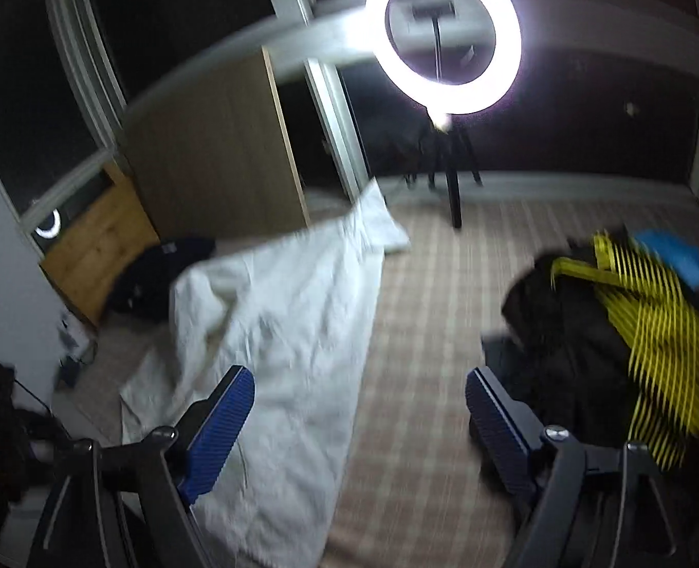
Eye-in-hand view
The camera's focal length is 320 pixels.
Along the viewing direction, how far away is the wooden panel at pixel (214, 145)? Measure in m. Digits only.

0.604

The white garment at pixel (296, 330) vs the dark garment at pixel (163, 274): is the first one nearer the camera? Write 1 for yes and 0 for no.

1

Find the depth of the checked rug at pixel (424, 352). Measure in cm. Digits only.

39.0

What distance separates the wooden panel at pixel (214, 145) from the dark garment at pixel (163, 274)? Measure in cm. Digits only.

30.1

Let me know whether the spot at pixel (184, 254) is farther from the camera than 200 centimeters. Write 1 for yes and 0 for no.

0

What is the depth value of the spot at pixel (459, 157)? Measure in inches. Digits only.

23.0

